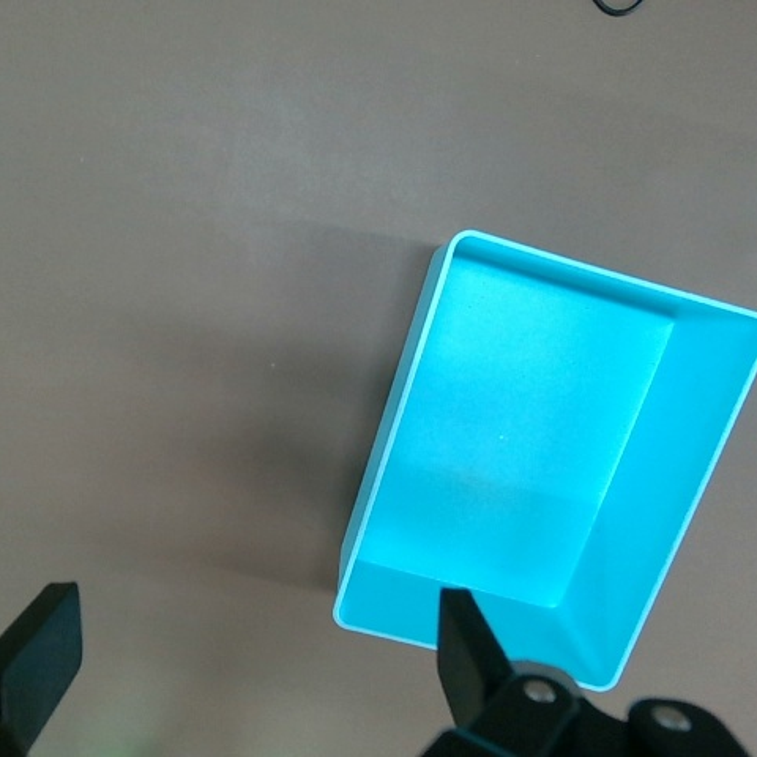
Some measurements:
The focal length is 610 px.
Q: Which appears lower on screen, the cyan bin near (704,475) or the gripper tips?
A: The gripper tips.
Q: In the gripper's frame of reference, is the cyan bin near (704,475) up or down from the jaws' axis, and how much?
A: 1.7 in down.
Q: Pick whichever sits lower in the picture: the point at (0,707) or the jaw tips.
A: The point at (0,707).
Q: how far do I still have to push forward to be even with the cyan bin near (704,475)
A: 11.0 in.
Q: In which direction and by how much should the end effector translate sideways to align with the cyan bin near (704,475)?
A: 12.2 in right.
